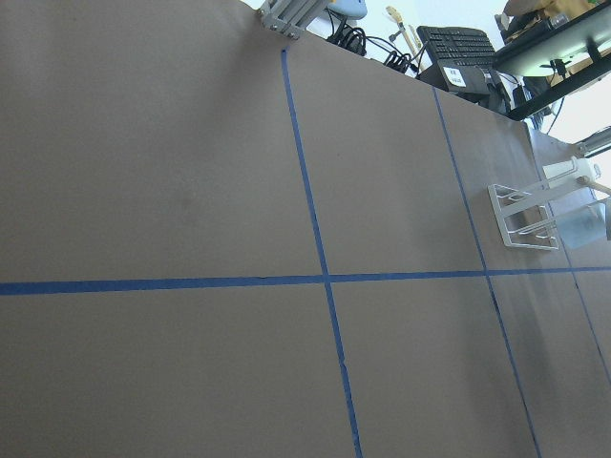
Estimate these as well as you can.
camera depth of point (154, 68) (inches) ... 19.7
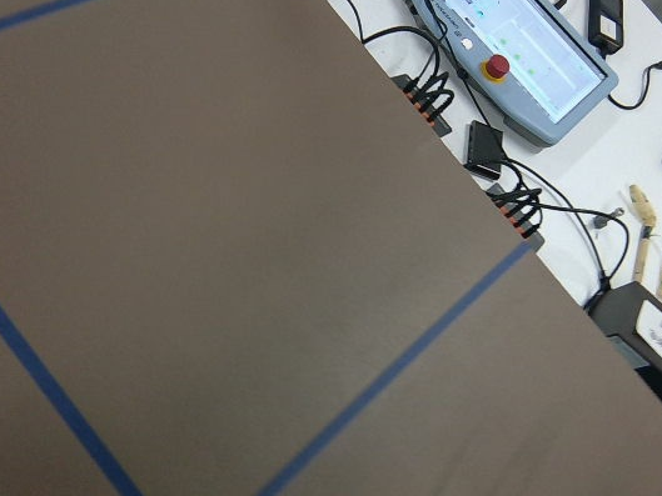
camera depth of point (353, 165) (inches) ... 20.5
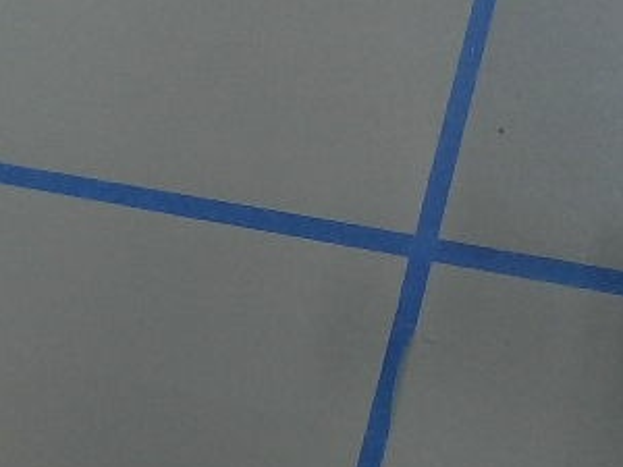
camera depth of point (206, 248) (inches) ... 16.7
